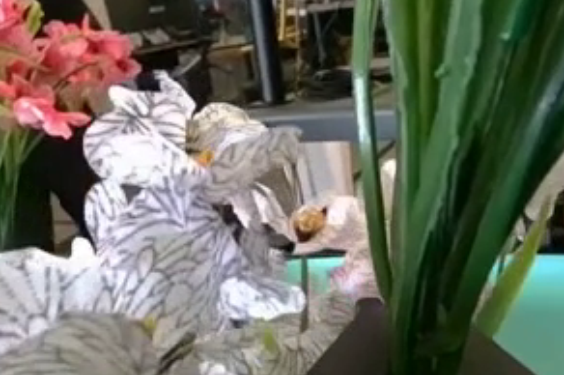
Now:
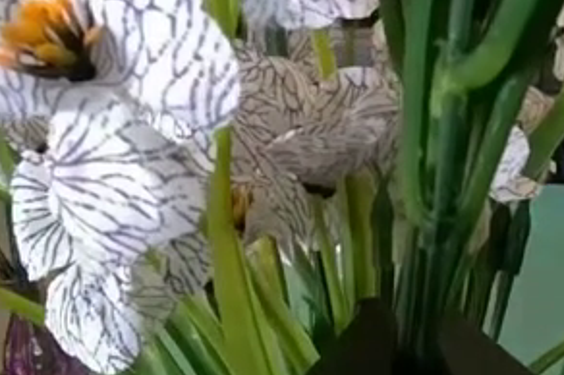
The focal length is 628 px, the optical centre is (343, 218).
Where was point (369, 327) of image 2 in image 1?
on the gripper
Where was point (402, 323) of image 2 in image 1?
on the gripper
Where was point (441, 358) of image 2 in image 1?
on the gripper
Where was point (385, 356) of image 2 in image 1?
on the gripper
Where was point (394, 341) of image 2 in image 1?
on the gripper
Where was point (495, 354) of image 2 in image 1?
on the gripper
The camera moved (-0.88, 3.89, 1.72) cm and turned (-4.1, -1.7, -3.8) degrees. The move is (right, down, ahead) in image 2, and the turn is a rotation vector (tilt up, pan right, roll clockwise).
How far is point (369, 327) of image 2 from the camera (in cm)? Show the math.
Match in image 1: it moves with the camera, so can't triangulate
Depth ≈ 9.2 cm
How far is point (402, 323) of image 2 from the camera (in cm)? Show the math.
Match in image 1: it moves with the camera, so can't triangulate
Depth ≈ 9.2 cm
